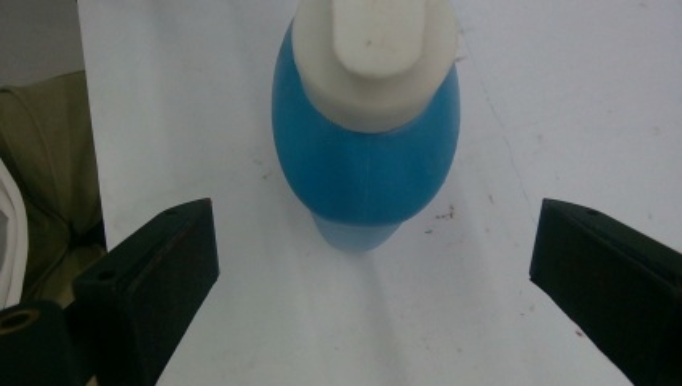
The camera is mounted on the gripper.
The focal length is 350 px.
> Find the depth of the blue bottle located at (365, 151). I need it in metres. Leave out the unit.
0.082
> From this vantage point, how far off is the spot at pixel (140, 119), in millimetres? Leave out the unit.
267
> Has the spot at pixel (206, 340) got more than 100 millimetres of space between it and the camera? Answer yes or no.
Yes.
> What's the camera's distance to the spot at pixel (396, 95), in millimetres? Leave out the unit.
62
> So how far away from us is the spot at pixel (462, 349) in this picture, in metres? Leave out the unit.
0.232
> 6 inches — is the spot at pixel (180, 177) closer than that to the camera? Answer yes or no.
No.
